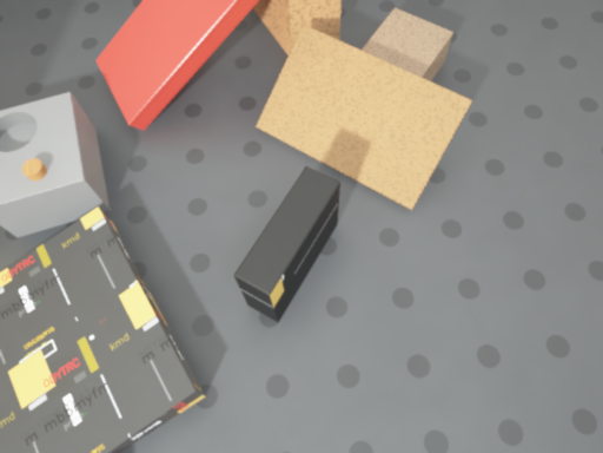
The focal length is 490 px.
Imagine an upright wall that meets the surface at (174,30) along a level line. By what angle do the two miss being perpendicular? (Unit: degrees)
approx. 33°
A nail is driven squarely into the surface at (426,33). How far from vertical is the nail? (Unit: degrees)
approx. 0°
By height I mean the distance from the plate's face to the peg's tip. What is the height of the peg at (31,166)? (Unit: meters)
approx. 0.007 meters
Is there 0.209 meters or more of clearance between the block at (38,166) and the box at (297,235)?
no
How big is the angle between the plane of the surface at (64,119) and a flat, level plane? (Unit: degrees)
approx. 0°
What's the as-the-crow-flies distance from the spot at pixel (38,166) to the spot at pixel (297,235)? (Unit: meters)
approx. 0.171 meters
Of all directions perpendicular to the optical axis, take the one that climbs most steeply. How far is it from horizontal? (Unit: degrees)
approx. 25°
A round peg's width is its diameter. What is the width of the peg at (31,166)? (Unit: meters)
approx. 0.012 meters
